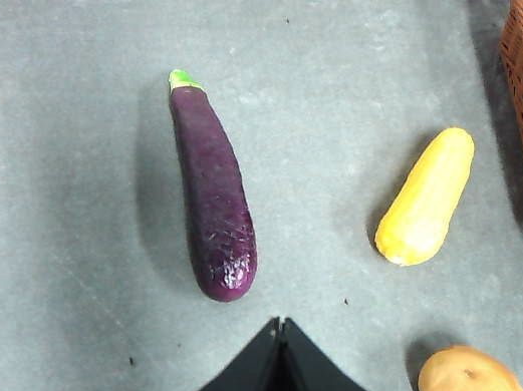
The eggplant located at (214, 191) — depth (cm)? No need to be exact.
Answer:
The depth of the eggplant located at (214, 191) is 28 cm.
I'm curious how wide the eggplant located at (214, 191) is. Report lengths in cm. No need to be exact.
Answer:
The breadth of the eggplant located at (214, 191) is about 4 cm.
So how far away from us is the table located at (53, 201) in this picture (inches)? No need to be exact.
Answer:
The table located at (53, 201) lies at roughly 11 in from the camera.
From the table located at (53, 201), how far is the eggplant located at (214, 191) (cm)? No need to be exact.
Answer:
The 3D distance between the table located at (53, 201) and the eggplant located at (214, 191) comes to 10 cm.
